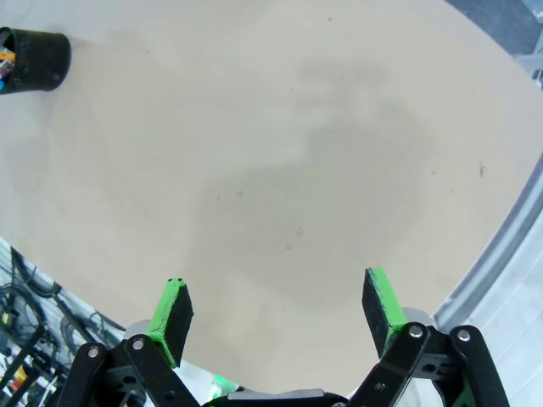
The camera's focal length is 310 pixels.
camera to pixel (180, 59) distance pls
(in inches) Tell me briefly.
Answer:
In camera coordinates, pixel (180, 59) has a depth of 11.5 in.
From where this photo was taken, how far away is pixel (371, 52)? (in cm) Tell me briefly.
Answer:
The estimated depth of pixel (371, 52) from the camera is 27.4 cm.
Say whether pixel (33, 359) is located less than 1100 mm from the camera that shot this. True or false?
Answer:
True
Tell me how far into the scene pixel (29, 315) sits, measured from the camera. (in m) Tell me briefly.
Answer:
From the viewpoint of this photo, pixel (29, 315) is 0.635 m away.
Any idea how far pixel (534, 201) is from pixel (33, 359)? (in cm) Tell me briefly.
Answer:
From pixel (534, 201) to pixel (33, 359) it is 197.0 cm.
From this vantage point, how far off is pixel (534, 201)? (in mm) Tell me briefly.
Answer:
Pixel (534, 201) sits 1000 mm from the camera.
